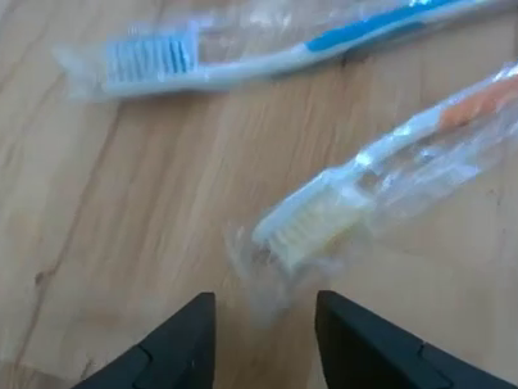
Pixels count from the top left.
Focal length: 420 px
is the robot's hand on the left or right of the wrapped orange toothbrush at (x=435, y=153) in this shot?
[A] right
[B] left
B

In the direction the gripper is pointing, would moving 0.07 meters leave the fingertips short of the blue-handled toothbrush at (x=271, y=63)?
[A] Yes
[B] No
B

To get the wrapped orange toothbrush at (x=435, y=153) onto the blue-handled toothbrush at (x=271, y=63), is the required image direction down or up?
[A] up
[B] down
A

